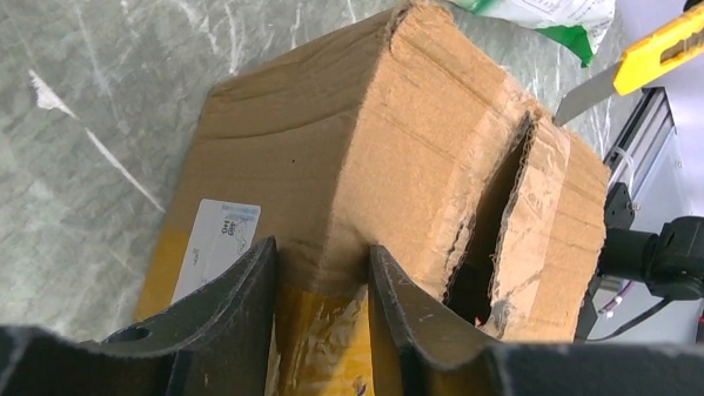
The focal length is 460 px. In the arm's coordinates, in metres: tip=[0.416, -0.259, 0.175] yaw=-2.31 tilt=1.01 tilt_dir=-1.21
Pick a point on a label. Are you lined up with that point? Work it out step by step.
Label: pixel (223, 227)
Spot straight below the gripper: (323, 252)
Error right in the image ≈ -0.013 m
Error up in the image ≈ 0.005 m
Image right, in the arm's axes = (cos(yaw), sin(yaw)) = (cos(-2.31), sin(-2.31)) = (-0.674, -0.739)
Image up, in the arm's axes = (-sin(yaw), cos(yaw)) = (0.739, -0.674)
Move = error right · image right + error up · image up = -0.013 · (-0.674, -0.739) + 0.005 · (0.739, -0.674) = (0.012, 0.006) m
Target = tip + move = (0.416, -0.259) + (0.012, 0.006) = (0.428, -0.253) m
Length of the move = √(0.012² + 0.006²) = 0.013 m
Lined up (within 0.02 m)? 0.013 < 0.02, so yes
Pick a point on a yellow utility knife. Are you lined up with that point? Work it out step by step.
Yellow utility knife: pixel (686, 37)
Spot straight below the gripper: (323, 252)
Error right in the image ≈ 0.130 m
Error up in the image ≈ 0.082 m
Image right, in the arm's axes = (cos(yaw), sin(yaw)) = (cos(-2.31), sin(-2.31)) = (-0.674, -0.739)
Image up, in the arm's axes = (-sin(yaw), cos(yaw)) = (0.739, -0.674)
Move = error right · image right + error up · image up = 0.130 · (-0.674, -0.739) + 0.082 · (0.739, -0.674) = (-0.027, -0.151) m
Target = tip + move = (0.416, -0.259) + (-0.027, -0.151) = (0.389, -0.410) m
Length of the move = √((-0.027)² + (-0.151)²) = 0.153 m
Lined up (within 0.02 m)? 0.153 ≥ 0.02, so no
